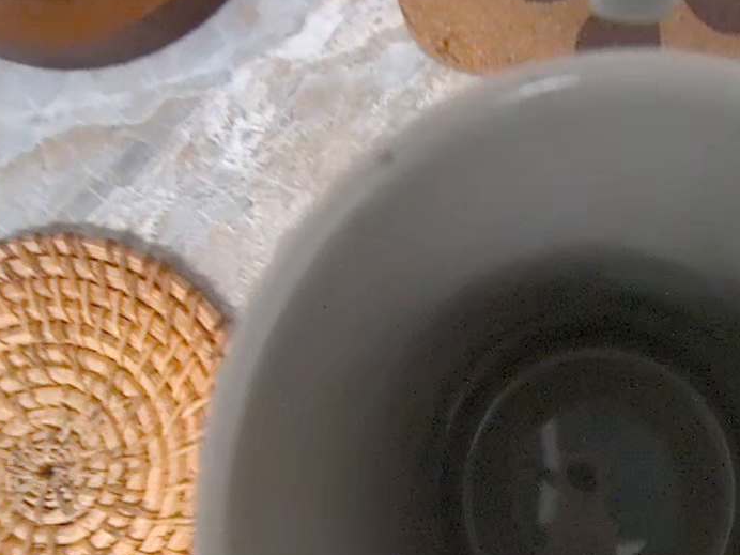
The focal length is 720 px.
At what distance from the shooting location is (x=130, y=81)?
0.746 ft

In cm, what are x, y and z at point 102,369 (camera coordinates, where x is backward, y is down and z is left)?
(-20.6, 2.4, 6.3)

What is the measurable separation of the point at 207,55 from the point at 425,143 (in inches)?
6.41

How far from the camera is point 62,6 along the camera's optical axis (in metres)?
0.222

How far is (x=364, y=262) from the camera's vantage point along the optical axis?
0.078 meters

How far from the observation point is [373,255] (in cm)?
7.8

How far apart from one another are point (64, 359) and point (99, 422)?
0.67 inches

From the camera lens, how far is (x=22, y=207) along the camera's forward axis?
227 mm

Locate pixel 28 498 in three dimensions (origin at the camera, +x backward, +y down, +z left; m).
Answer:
(-0.205, 0.054, 0.082)

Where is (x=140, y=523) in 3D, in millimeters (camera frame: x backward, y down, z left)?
(-195, 58, 54)

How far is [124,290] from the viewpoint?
20.9 cm

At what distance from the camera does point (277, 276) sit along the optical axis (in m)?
0.071

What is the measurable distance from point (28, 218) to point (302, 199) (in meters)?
0.070

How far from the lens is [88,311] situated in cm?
21.0

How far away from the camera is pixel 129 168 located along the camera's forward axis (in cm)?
22.2
